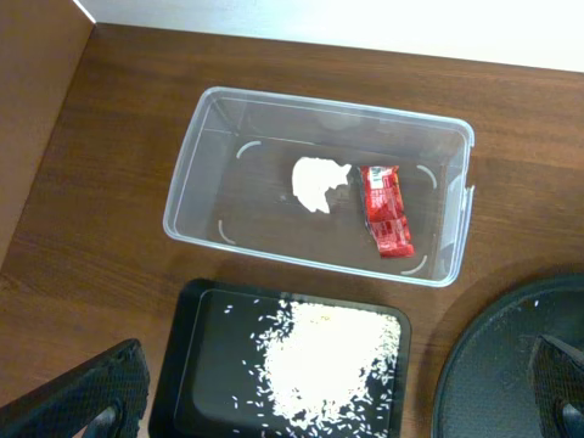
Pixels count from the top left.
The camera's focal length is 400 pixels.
finger-to-black tray @ 209,342 gap:
43.4 centimetres
side offset from the jaws to the red wrapper @ 385,214:
5.3 centimetres to the right
the red wrapper @ 385,214 along-axis distance ahead of gripper:
38.0 centimetres
